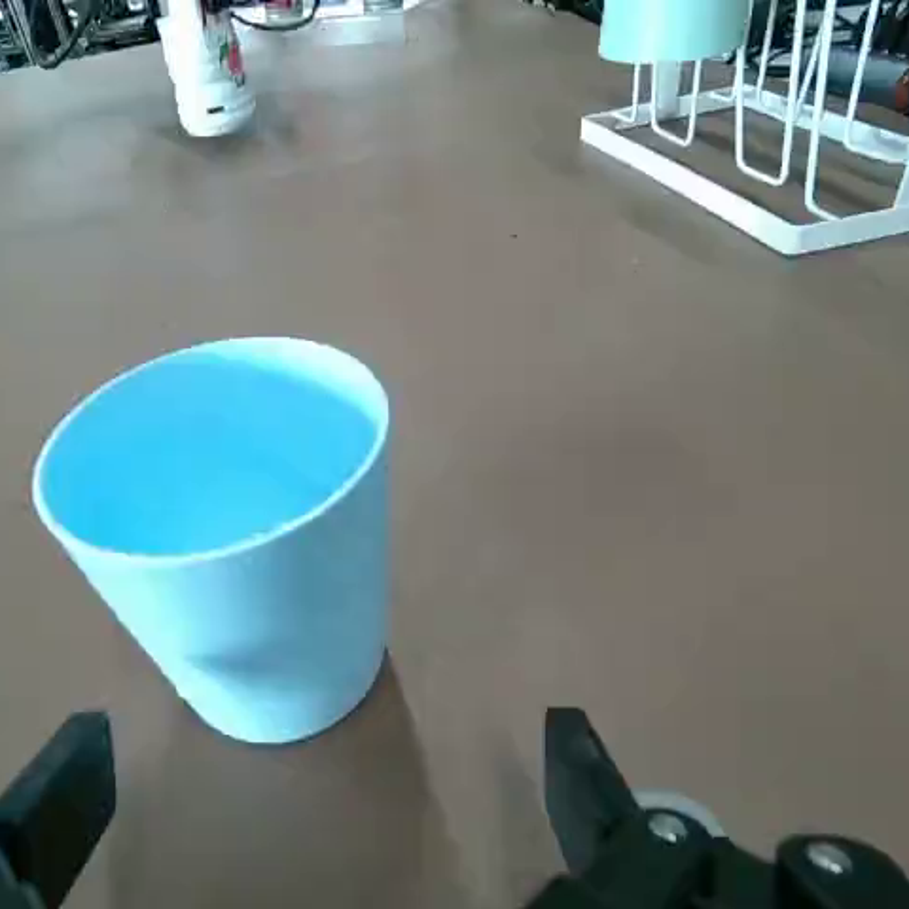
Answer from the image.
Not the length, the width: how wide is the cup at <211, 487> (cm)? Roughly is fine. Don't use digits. Seven centimetres.
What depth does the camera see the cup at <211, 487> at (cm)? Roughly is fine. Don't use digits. Twenty centimetres.
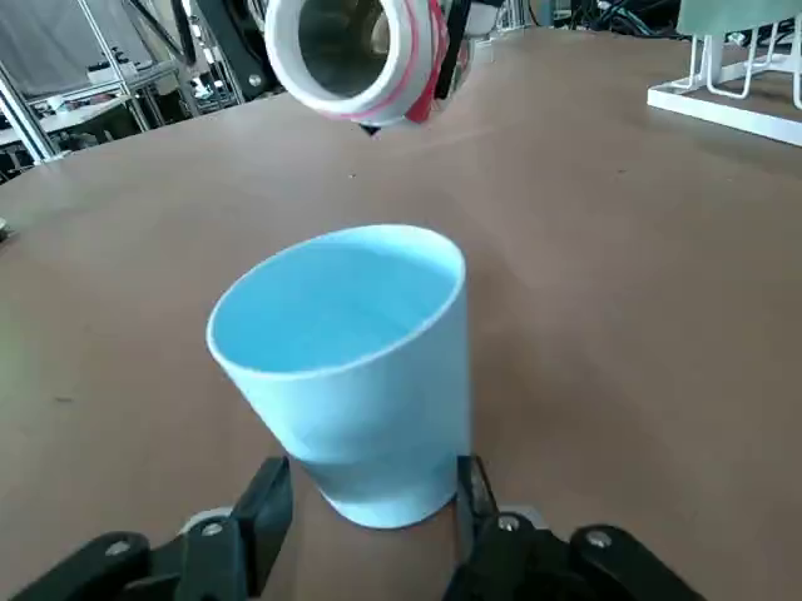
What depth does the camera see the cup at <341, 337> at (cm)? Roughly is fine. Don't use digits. Eighteen centimetres.
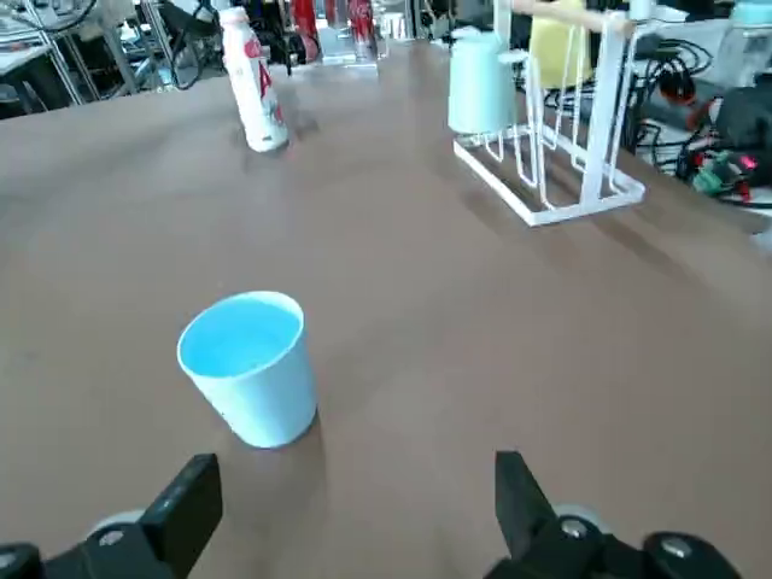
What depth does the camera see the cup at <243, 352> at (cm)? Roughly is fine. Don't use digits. Thirty-three centimetres.
